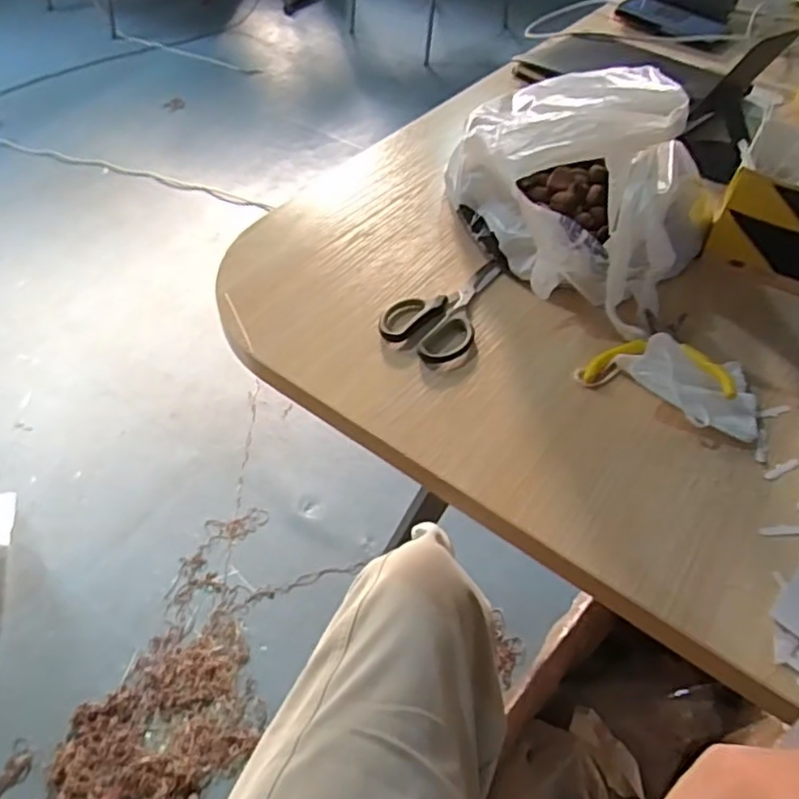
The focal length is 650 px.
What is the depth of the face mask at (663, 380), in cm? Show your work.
Edge pixels: (575, 374), (756, 440)
Actual size ≈ 14.8 cm
Size in the image = √((756 − 575)² + (440 − 374)²) = 193 px
Depth = focal length × actual size ÷ size in the image = 650 × 14.8 ÷ 193 = 49.8 cm
